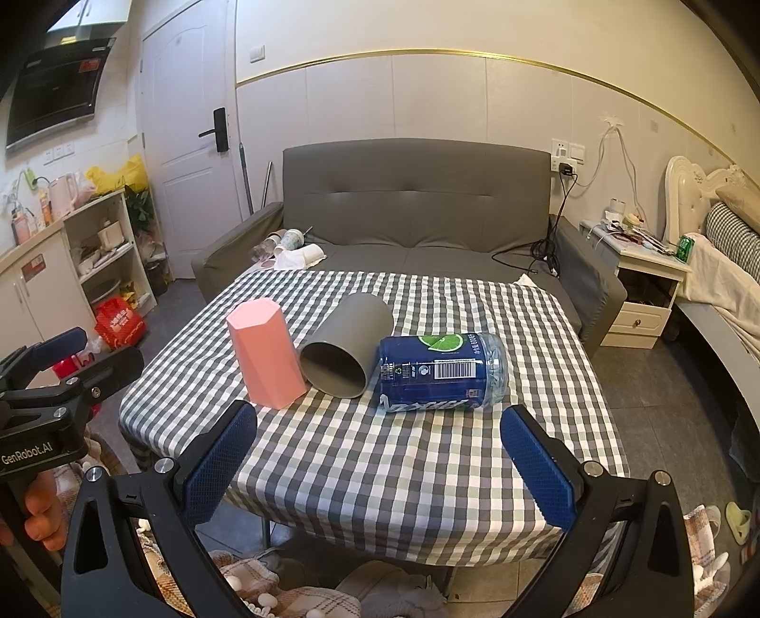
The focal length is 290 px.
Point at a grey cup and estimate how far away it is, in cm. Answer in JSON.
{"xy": [346, 349], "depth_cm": 25.0}
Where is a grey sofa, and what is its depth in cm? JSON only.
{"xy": [418, 209], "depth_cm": 111.9}
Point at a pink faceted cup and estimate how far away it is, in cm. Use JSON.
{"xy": [265, 352], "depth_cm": 24.4}
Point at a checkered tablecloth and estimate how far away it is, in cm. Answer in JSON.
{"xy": [380, 475], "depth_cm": 21.3}
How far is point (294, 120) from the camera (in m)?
1.103
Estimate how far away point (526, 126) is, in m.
0.926
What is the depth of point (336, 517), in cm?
18.6
